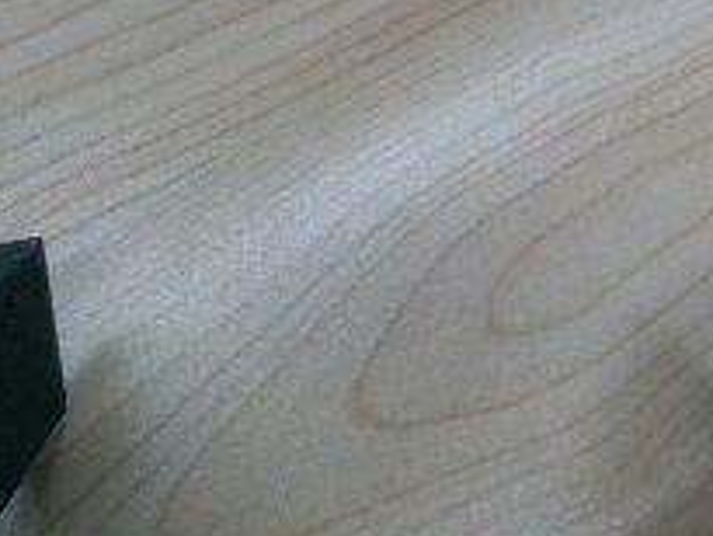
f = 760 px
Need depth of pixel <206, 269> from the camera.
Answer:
The camera is 10.4 cm from pixel <206, 269>.
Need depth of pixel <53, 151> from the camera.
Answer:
The camera is 11.1 cm from pixel <53, 151>.
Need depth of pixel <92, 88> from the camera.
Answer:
The camera is 11.7 cm from pixel <92, 88>.
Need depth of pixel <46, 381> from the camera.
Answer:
The camera is 8.5 cm from pixel <46, 381>.
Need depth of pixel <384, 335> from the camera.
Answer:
The camera is 10.1 cm from pixel <384, 335>.
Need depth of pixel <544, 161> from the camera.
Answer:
The camera is 11.3 cm from pixel <544, 161>.
